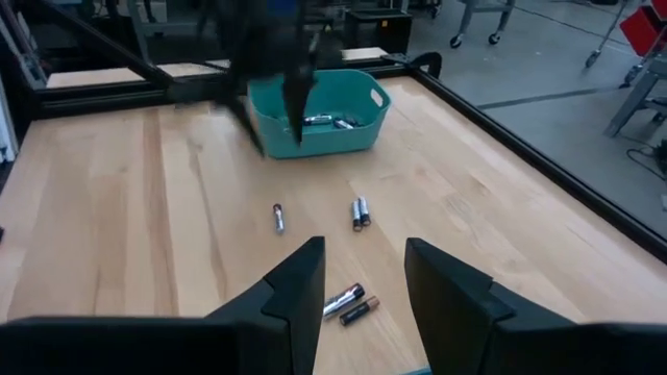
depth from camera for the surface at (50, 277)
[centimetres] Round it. Around 33 cm.
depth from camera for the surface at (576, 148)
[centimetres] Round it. Around 223 cm.
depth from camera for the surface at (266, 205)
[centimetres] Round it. Around 43 cm.
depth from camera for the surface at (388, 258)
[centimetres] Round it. Around 38 cm.
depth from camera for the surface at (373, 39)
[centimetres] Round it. Around 243 cm.
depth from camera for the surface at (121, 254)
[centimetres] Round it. Around 36 cm.
